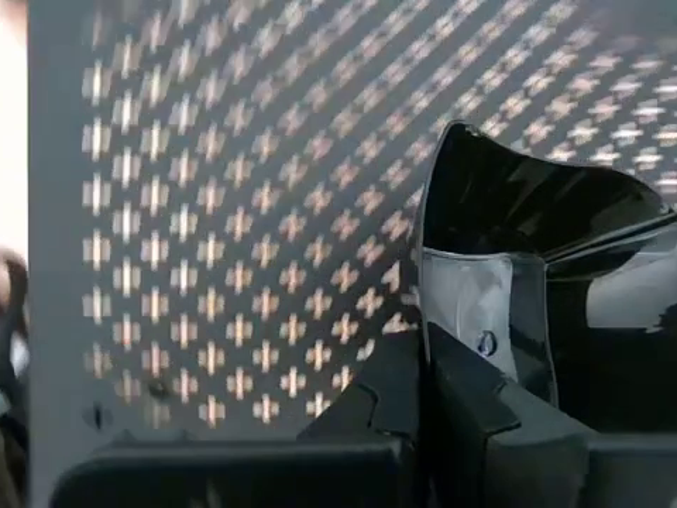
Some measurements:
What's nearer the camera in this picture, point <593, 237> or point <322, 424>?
Of point <593, 237> and point <322, 424>, the one in front from the camera's view is point <322, 424>.
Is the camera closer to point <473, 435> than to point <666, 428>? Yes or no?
Yes
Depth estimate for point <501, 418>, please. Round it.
From the viewpoint of this photo, point <501, 418> is 6 cm away.
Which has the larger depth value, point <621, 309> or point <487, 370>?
Comparing point <487, 370> and point <621, 309>, the more distant object is point <621, 309>.
